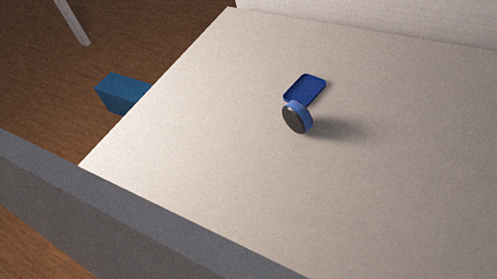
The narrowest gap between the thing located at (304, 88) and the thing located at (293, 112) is 4.0 centimeters.
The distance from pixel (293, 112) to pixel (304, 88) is 18.2 centimeters.
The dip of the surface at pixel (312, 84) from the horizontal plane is 0 degrees.
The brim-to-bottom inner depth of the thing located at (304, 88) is 0.8 centimeters.
